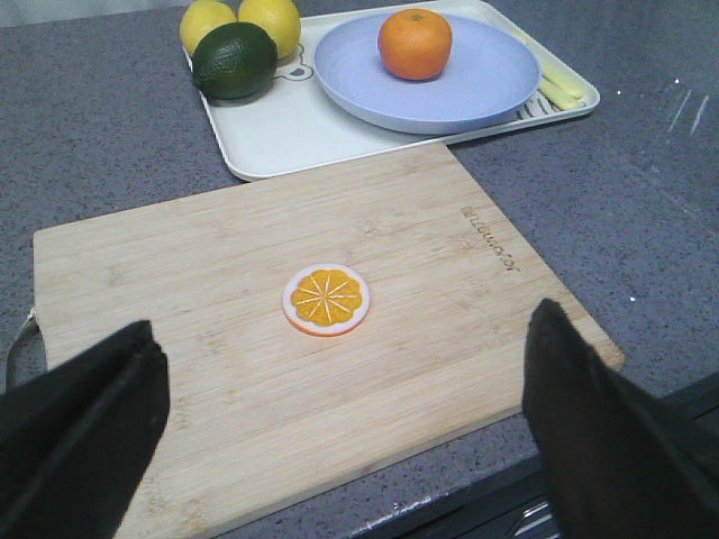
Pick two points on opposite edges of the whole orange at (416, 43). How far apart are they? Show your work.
True span ≈ 7.0 cm
Opposite edges: (379, 36), (450, 51)
Span in pixels = √((450 − 379)² + (51 − 36)²) = 73 px
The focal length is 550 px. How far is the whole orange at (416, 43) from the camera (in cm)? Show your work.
Distance = focal length × true span / span in pixels = 550 × 7.0 / 73 = 52.7 cm
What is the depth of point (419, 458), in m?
0.303
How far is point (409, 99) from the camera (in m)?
0.548
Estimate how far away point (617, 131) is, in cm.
52.9
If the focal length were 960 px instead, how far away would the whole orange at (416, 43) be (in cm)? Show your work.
Distance = focal length × true span / span in pixels = 960 × 7.0 / 73 = 92.1 cm
